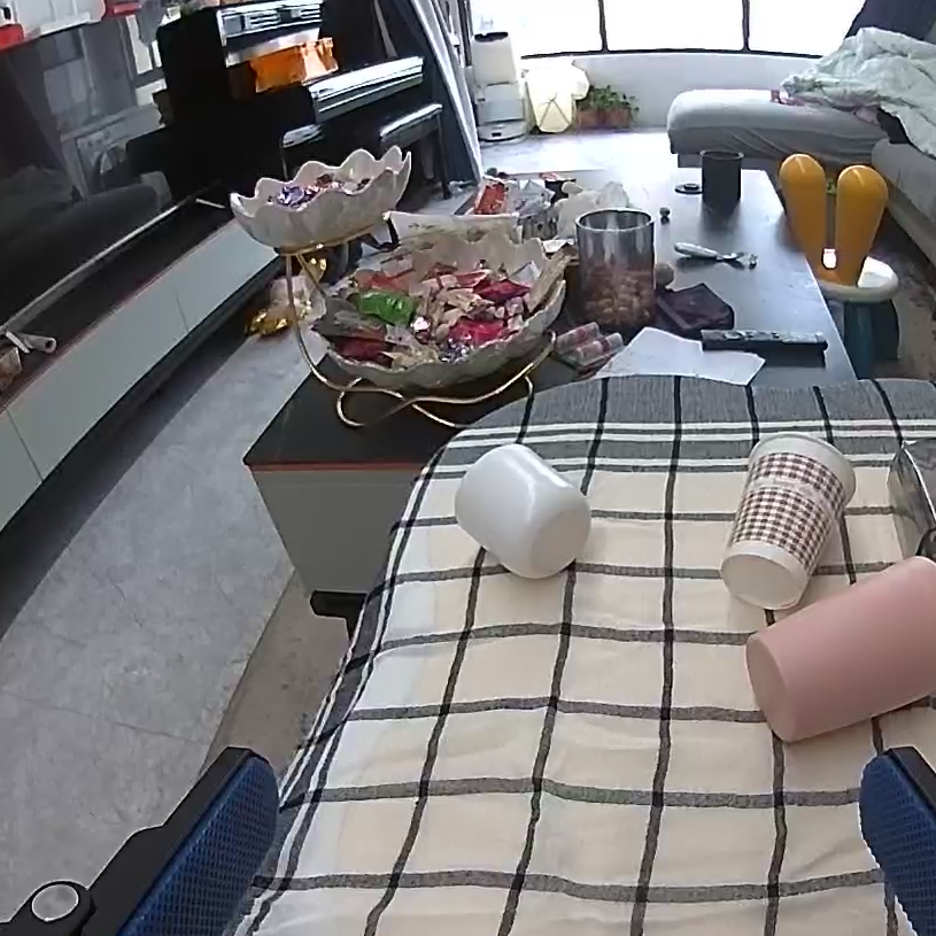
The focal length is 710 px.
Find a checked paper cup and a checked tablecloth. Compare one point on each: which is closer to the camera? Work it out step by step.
Checked paper cup: at (784, 515), depth ~ 39.9 cm
Checked tablecloth: at (635, 864), depth ~ 31.5 cm
Comparison: 31.5 < 39.9
Closer: checked tablecloth
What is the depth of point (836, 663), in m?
0.323
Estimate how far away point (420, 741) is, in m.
0.374
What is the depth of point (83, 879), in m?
0.786
